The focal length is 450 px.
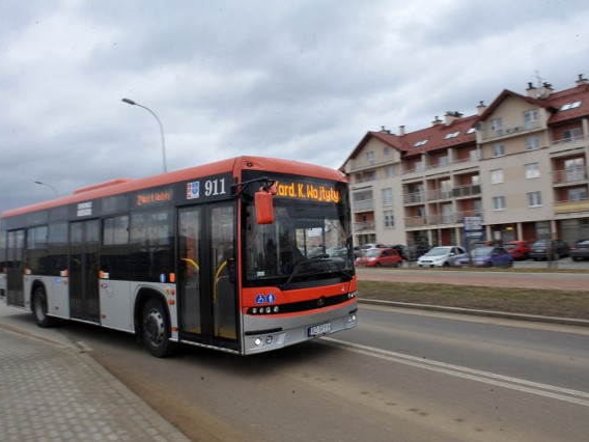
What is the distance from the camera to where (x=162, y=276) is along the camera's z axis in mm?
7209

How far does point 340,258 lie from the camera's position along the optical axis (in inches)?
276

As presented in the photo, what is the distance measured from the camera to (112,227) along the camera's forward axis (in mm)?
8453

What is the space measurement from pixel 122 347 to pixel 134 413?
435cm

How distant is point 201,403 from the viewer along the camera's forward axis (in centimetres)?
518

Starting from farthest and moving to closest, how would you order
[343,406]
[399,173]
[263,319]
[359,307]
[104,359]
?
[399,173] > [359,307] > [104,359] > [263,319] > [343,406]

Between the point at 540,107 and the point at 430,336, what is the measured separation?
143 ft

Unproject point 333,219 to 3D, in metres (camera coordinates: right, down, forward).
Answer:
(0.60, -0.02, 7.00)

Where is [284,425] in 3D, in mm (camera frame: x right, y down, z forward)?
(-96, 1995, 4410)

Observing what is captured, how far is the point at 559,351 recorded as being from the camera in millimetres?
7015

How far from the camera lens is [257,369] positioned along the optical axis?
6.45 meters

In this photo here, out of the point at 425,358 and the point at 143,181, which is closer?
the point at 425,358

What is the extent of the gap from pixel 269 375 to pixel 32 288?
810 cm

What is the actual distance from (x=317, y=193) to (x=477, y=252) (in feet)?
75.9

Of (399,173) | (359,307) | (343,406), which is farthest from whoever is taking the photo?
(399,173)

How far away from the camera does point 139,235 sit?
7.77 m

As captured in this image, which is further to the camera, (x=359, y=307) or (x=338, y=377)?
(x=359, y=307)

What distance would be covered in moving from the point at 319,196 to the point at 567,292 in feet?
30.9

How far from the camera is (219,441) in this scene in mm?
4118

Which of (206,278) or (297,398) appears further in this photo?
(206,278)

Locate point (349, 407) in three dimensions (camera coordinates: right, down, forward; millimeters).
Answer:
(592, 1987, 4835)

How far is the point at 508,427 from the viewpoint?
13.7 ft

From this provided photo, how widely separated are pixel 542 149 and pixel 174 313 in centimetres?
4558
